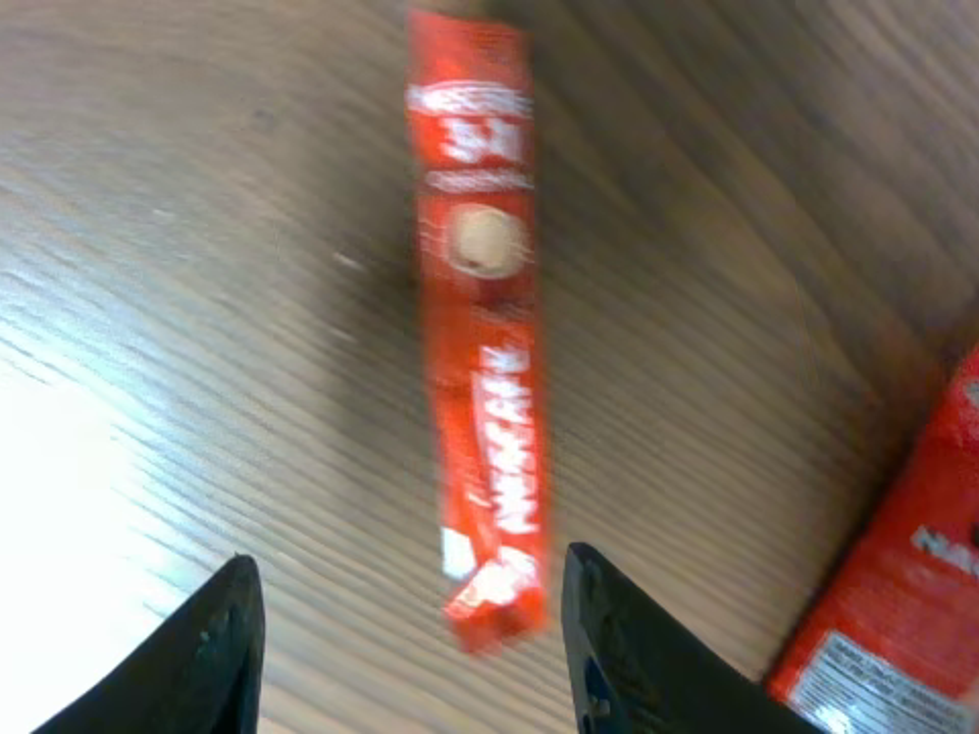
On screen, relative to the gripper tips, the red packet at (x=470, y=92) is higher.
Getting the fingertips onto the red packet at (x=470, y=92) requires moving 0.015 m right, 0.065 m up and 0.081 m forward.
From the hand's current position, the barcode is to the right.
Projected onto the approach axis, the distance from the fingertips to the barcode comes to 0.061 m.
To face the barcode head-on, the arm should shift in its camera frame down.
